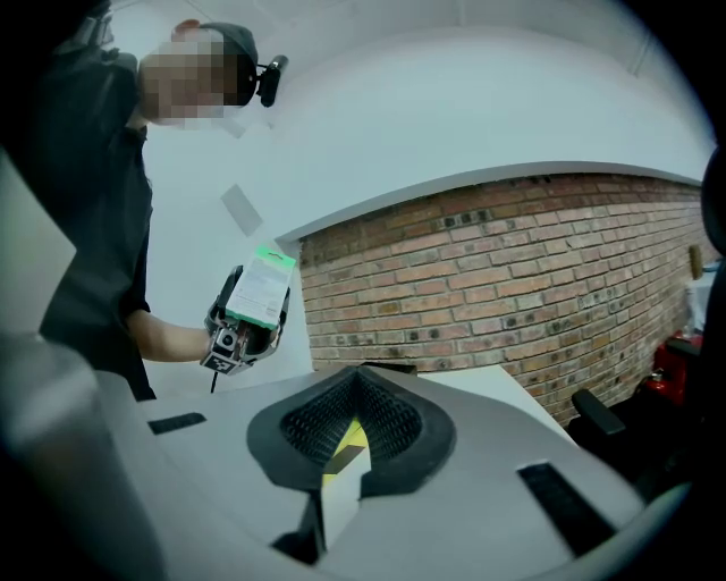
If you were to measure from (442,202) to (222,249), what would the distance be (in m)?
0.97

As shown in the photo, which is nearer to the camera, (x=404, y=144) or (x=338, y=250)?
(x=404, y=144)

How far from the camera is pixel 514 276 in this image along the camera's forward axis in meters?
0.51

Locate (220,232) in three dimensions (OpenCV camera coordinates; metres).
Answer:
(-0.656, -0.250, 0.633)

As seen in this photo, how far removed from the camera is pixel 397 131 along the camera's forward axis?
1.817ft

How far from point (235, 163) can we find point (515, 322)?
59.60 inches

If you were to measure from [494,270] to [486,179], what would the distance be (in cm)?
34.0

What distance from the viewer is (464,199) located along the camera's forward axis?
0.58m

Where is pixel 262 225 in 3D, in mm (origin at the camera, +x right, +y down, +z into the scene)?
(-484, -294, 728)

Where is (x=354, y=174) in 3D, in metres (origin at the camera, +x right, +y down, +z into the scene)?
(-0.036, -0.447, 0.610)

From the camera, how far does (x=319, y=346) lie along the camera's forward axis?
78.9 cm

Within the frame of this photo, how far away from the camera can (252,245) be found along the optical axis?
74.2cm

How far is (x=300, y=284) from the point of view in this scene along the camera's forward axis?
2.792ft

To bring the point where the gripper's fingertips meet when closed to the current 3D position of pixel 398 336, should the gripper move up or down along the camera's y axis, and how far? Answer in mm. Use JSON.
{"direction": "down", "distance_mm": 145}

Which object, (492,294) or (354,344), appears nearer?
(492,294)

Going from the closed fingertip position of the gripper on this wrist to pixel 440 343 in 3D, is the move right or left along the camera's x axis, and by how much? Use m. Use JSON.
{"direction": "right", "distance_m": 0.297}

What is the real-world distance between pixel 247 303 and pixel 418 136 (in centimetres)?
77.3

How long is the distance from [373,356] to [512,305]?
1.880 ft

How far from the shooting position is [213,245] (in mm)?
599

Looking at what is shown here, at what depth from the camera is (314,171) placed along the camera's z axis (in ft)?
2.25

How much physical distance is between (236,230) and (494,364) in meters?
1.25

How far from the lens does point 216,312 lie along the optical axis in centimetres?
23.9

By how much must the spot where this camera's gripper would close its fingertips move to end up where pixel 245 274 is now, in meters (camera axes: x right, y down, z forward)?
(-0.166, -0.071, 0.116)

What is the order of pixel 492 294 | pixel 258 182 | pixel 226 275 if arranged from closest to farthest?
pixel 492 294 → pixel 226 275 → pixel 258 182

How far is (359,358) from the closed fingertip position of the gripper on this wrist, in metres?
0.66

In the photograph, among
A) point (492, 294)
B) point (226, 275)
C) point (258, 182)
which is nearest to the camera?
point (492, 294)
